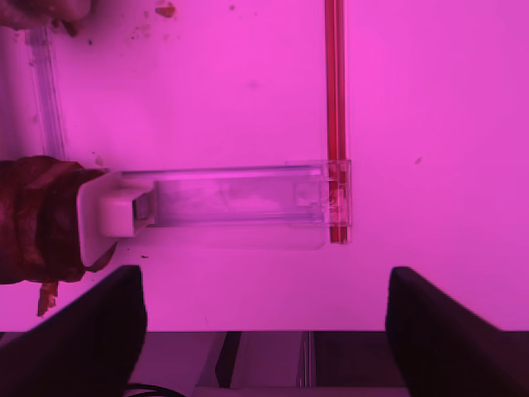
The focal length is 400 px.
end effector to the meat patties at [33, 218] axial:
6.1 cm
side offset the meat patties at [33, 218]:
left by 10.1 cm
